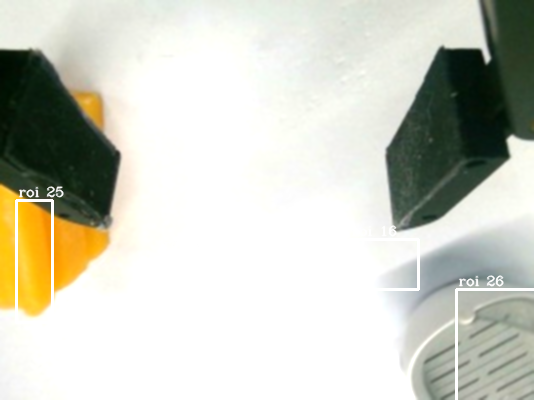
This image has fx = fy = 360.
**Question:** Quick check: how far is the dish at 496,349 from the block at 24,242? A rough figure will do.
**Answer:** approx 26 cm

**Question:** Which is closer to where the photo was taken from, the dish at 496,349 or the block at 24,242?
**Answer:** The closer one is the block.

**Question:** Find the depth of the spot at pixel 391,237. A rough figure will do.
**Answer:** About 22 cm from the camera.

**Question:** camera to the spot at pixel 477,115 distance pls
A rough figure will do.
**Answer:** 7 cm or so.

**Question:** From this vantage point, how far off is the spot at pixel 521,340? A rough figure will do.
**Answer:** The depth is 20 cm.

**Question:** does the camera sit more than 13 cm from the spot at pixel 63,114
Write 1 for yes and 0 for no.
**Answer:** 0

